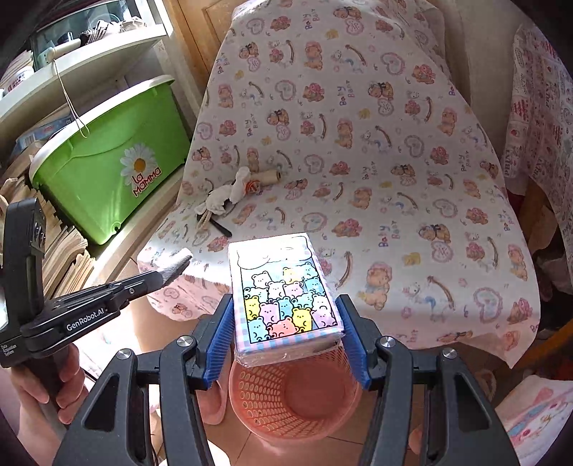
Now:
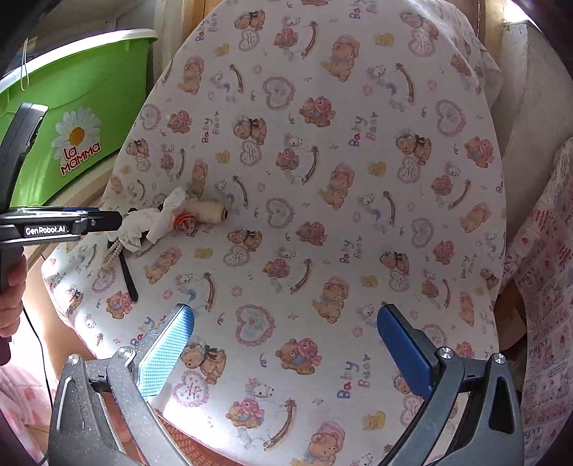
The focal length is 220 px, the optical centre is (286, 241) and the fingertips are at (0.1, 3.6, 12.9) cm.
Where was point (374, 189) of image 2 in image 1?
[368, 127]
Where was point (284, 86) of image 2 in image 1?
[288, 85]
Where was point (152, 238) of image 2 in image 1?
[233, 200]
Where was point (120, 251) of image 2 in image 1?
[210, 217]
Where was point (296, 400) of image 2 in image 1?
[351, 251]
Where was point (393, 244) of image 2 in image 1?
[397, 160]
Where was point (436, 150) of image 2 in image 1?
[395, 86]
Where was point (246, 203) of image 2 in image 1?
[291, 165]
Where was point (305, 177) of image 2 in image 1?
[322, 135]
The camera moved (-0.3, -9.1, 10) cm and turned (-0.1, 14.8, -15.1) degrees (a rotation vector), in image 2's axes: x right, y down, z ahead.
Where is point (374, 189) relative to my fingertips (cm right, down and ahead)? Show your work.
Same point in image 1: (368, 127)
Lens distortion: too large to triangulate
Depth by eye ~ 21.1 cm
Right of the camera ~ 9.2 cm
Down from the camera ~ -5.4 cm
Offset = (right, down, depth) - fingertips = (9.2, -5.4, 21.1) - (0.1, 3.6, 12.9) = (9.1, -9.0, 8.2) cm
If I closed now, would that point be between the fingertips? no
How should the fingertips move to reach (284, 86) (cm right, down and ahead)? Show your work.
Same point in image 1: (288, 85)
Lens distortion: too large to triangulate
Depth by eye ~ 17.6 cm
Right of the camera ~ -0.2 cm
Down from the camera ~ -15.1 cm
Offset = (right, down, depth) - fingertips = (-0.2, -15.1, 17.6) - (0.1, 3.6, 12.9) = (-0.3, -18.7, 4.7) cm
If I closed now, would that point be between the fingertips? no
